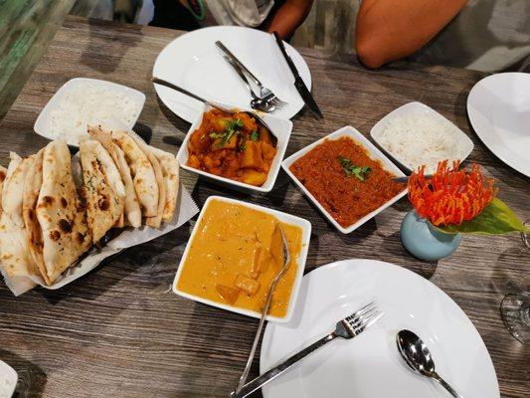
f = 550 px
Q: Depth estimate for the white square bowl located at <298, 260>, please. Report lengths in m. Return JSON.
A: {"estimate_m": 0.608}
Q: Depth estimate for the metal cutlery located at <265, 309>, please. Report lengths in m. Return JSON.
A: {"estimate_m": 0.565}
Q: Depth estimate for the flatbread located at <61, 212>, please. Report lengths in m. Return JSON.
A: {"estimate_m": 0.589}
Q: Depth estimate for the white bowl of rice located at <88, 108>, please. Report lengths in m. Return JSON.
A: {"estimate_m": 0.737}
Q: Depth estimate for the empty white plate located at <219, 76>, please. Report lengths in m. Return JSON.
A: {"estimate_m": 0.835}
Q: Depth estimate for the flower arrangement, please. Report lengths in m. Return JSON.
A: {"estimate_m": 0.567}
